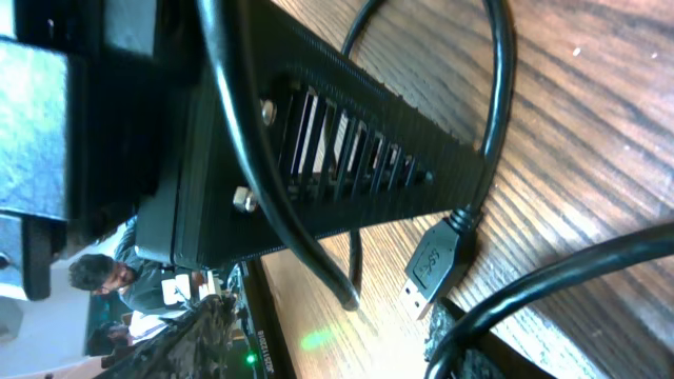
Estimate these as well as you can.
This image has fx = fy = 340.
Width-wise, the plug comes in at 1.7 cm.
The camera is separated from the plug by 10.9 cm.
